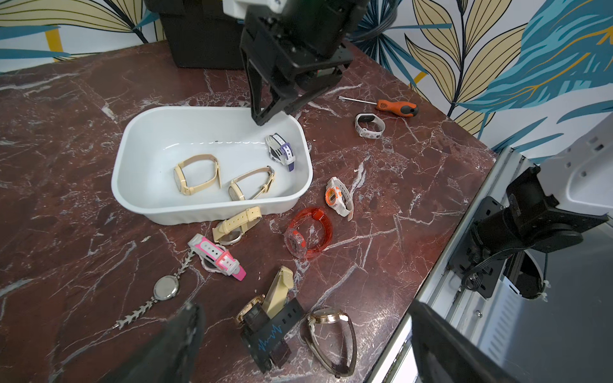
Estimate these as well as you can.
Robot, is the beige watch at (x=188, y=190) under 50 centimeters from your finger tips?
Yes

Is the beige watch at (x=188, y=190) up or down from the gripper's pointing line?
Down

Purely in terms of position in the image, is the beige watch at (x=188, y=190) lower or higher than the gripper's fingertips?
Higher

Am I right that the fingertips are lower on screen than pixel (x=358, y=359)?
No

